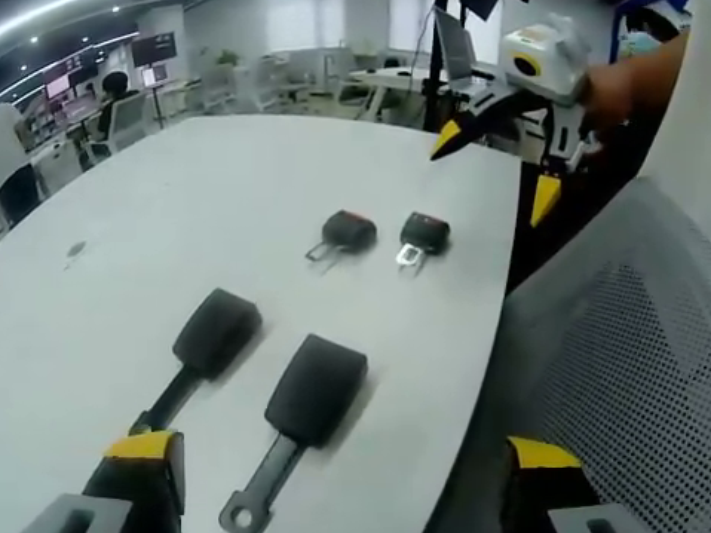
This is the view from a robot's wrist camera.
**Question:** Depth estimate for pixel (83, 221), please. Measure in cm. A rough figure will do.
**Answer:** Somewhere near 43 cm.

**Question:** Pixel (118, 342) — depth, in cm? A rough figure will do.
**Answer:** That's 24 cm.

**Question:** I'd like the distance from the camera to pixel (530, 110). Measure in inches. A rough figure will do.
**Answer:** Roughly 10 in from the viewpoint.

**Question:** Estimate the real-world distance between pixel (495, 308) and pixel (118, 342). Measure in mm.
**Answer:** The distance is about 380 mm.

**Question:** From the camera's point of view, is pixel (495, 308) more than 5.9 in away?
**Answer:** Yes.

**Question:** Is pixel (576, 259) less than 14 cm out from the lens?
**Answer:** No.

